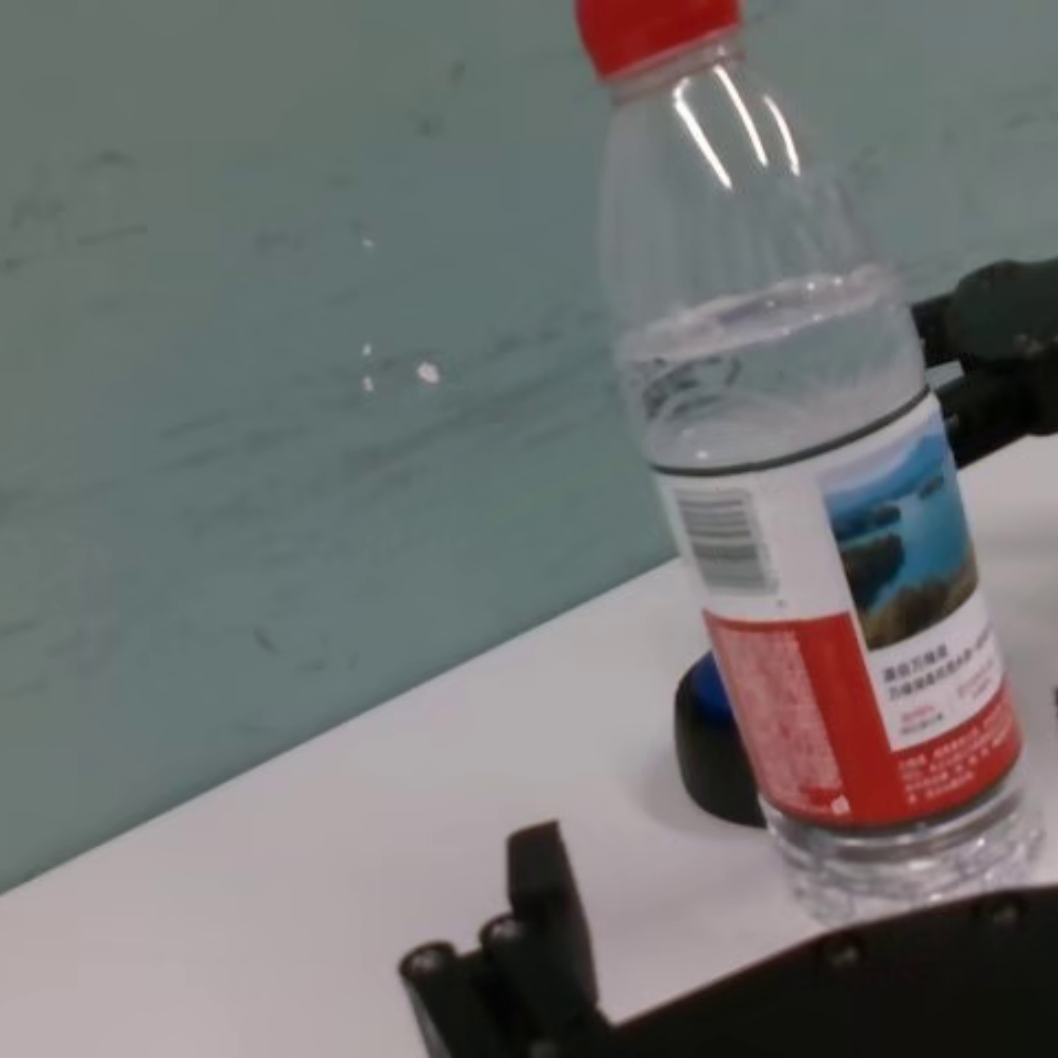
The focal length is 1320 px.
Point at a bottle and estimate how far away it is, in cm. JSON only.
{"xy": [768, 351], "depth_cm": 27.0}
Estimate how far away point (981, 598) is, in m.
0.302
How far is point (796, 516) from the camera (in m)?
0.278
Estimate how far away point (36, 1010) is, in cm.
42.4
